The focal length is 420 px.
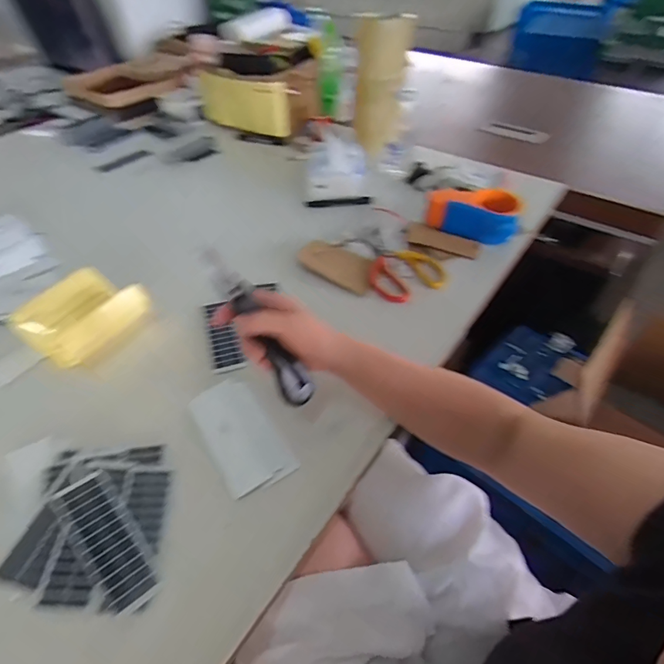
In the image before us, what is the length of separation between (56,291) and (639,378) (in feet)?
3.20

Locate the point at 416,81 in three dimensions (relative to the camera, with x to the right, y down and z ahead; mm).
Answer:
(310, -917, 1549)

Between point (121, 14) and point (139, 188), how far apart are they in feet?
2.59

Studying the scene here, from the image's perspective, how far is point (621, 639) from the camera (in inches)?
9.61

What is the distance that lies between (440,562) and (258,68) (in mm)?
1046

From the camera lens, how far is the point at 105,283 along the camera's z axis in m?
0.58

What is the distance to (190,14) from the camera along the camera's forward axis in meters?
1.34

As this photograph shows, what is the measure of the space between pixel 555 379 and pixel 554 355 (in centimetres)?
7.2

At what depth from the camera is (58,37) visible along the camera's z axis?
53.46 inches

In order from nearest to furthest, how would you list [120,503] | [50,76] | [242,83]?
[120,503] < [242,83] < [50,76]

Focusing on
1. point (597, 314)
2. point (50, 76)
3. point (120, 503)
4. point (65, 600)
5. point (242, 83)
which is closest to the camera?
point (65, 600)

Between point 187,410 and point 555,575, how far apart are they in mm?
488

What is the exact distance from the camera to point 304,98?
3.307 ft

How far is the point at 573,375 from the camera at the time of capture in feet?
3.33

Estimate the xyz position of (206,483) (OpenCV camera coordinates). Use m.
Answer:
(-0.128, 0.155, 0.432)

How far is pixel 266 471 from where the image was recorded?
1.434ft

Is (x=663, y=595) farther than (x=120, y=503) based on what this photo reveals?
No

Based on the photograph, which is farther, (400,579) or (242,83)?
(242,83)

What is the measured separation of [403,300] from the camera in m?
0.63

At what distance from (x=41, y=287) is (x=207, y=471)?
42.4 cm

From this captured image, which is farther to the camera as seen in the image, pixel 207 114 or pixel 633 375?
pixel 207 114

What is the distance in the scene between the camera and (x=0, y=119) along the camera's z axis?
1221 millimetres

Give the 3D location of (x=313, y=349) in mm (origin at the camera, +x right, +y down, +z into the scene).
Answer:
(-19, 18, 429)
